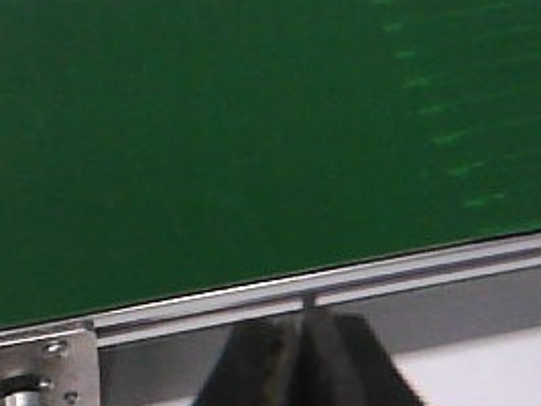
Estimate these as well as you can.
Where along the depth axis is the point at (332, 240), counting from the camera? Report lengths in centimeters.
about 33.0 centimeters
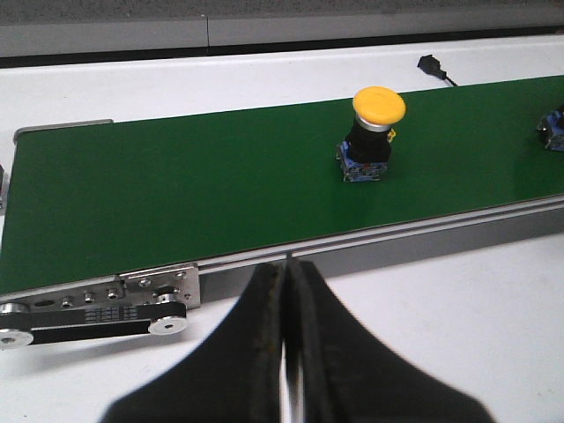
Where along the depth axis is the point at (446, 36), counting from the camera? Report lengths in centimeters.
about 63.3 centimeters
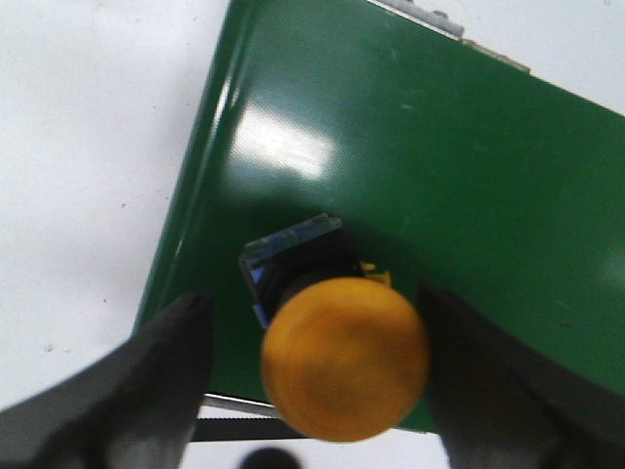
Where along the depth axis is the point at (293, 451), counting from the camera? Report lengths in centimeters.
about 26.6 centimeters
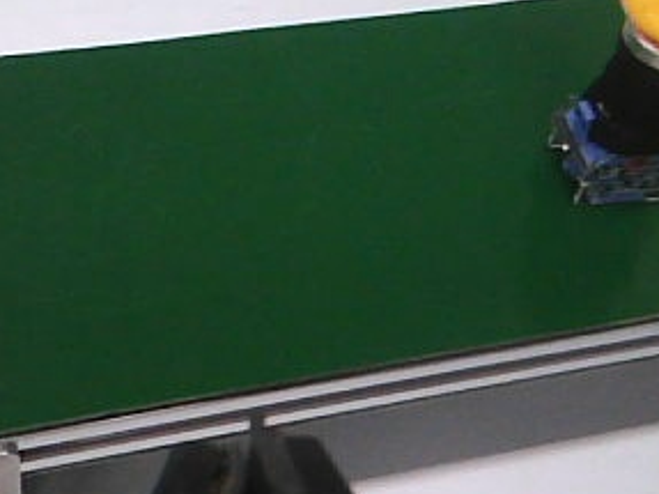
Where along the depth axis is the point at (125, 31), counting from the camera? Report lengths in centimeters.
about 50.4 centimeters
